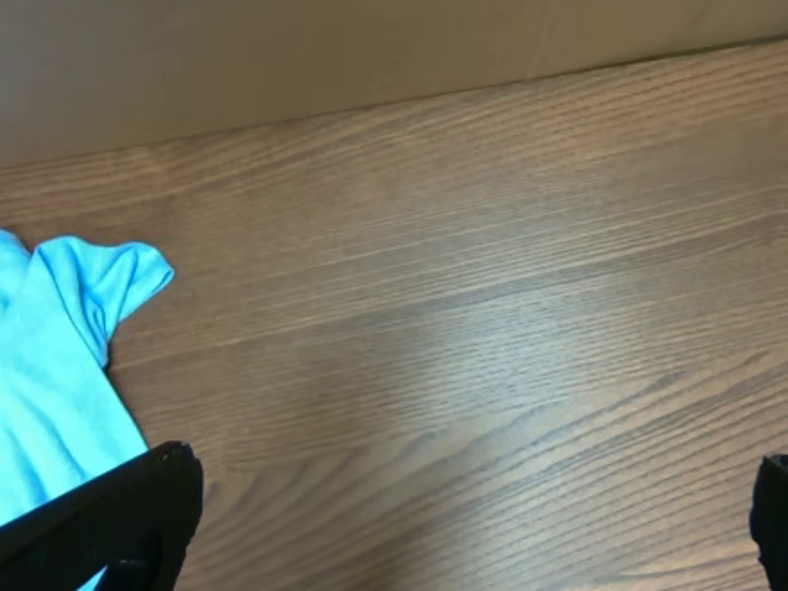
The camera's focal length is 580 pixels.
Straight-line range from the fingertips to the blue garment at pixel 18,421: 15.7 inches.
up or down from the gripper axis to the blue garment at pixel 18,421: Down.
